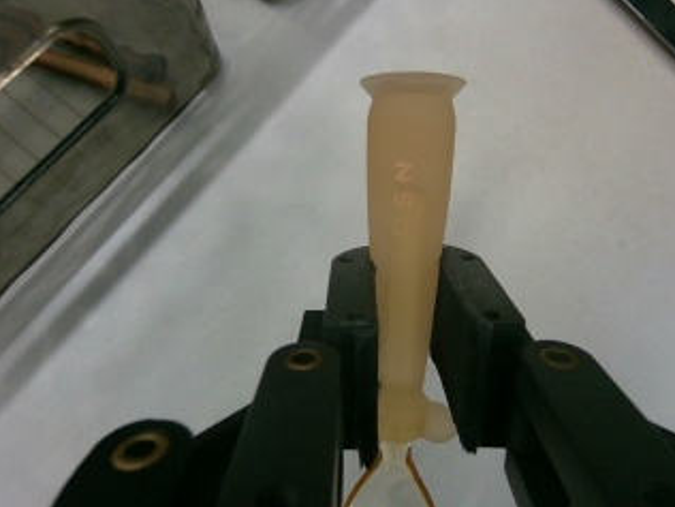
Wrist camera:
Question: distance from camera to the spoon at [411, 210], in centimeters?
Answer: The depth is 8.4 centimeters.

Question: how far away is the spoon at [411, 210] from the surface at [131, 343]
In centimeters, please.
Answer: The distance is about 11.4 centimeters.

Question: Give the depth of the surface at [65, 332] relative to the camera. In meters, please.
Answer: The depth is 0.156 meters.

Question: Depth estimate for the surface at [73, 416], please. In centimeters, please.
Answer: That's 15.1 centimeters.

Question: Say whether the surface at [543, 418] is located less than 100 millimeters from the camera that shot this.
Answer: yes

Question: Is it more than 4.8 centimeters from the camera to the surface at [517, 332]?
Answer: yes

